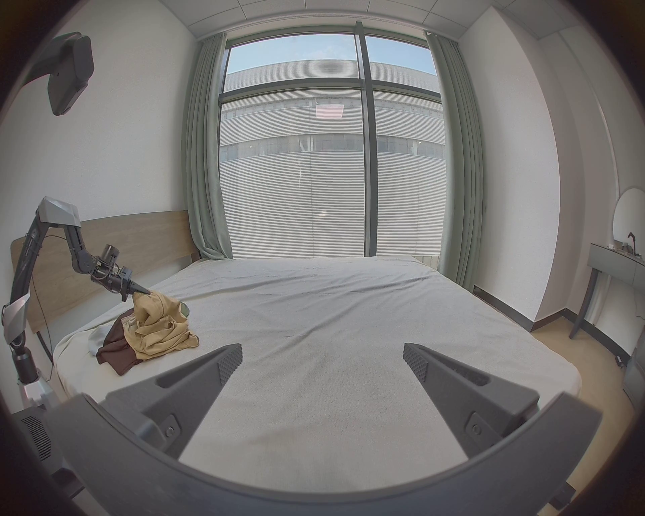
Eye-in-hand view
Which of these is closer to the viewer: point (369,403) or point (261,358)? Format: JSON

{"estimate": "point (369,403)"}

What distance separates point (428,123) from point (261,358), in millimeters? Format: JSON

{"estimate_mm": 2146}

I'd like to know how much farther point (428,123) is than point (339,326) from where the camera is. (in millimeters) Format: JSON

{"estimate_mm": 664}

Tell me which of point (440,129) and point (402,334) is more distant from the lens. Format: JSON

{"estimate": "point (440,129)"}

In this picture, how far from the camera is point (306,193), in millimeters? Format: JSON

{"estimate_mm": 1513}

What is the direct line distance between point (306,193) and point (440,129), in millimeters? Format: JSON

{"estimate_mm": 1494}

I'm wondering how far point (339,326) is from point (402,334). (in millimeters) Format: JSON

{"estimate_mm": 214}

